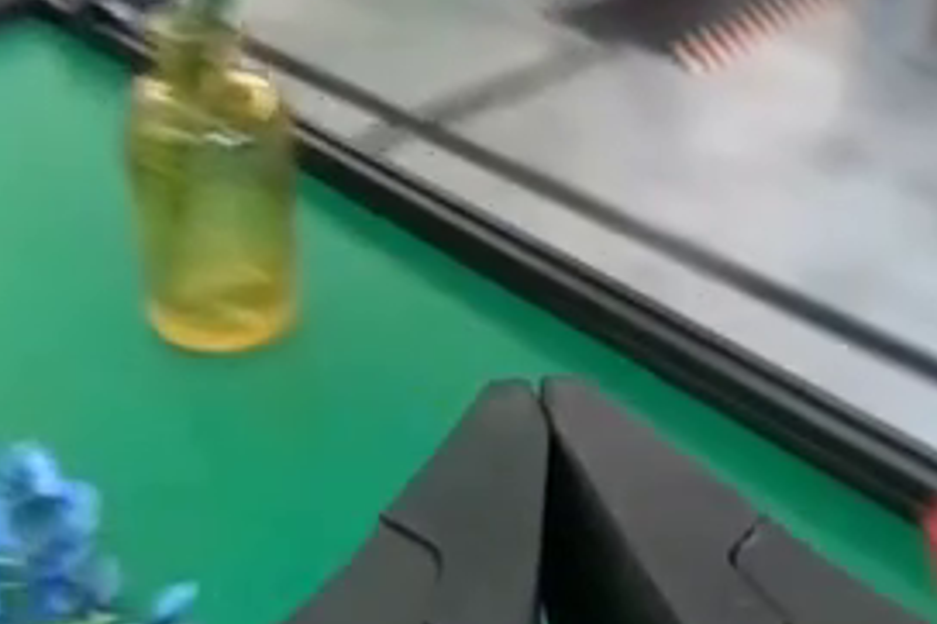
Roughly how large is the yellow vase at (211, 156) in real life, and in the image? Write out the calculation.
True size ≈ 13.2 cm
Edges: (211, 22), (211, 349)
Size in pixels = 349 − 22 = 327 px
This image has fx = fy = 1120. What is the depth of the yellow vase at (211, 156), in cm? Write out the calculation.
Depth = focal length × true size ÷ size in pixels = 1120 × 13.2 ÷ 327 = 45.2 cm
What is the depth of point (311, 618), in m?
0.062
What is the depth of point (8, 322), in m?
0.466
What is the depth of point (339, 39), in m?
2.753
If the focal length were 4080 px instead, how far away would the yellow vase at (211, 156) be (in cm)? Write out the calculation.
Depth = focal length × true size ÷ size in pixels = 4080 × 13.2 ÷ 327 = 164.7 cm
